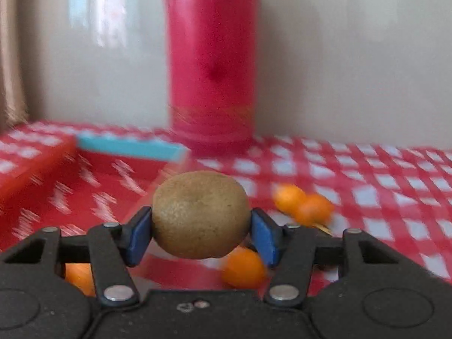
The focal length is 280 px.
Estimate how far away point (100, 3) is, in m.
0.542
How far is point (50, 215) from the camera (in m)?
0.284
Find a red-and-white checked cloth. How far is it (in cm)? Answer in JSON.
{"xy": [438, 206], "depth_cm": 27.1}
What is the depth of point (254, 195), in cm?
33.4
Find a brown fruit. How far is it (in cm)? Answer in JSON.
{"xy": [202, 211], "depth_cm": 11.2}
